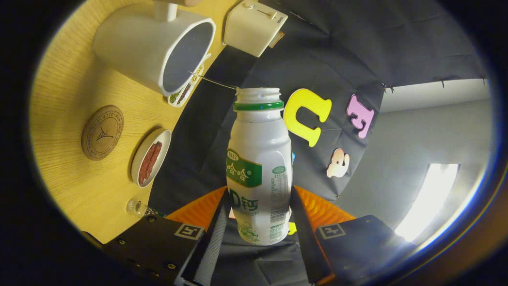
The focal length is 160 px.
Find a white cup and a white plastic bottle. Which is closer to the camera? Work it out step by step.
White cup: at (154, 50), depth ≈ 7.1 cm
White plastic bottle: at (259, 163), depth ≈ 10.1 cm
Comparison: 7.1 < 10.1
Answer: white cup
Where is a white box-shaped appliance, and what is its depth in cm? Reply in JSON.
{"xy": [253, 27], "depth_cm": 40.9}
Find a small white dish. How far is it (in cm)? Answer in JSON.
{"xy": [150, 163], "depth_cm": 37.1}
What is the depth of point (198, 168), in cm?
75.7
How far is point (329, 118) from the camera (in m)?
1.02
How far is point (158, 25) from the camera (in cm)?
6.5
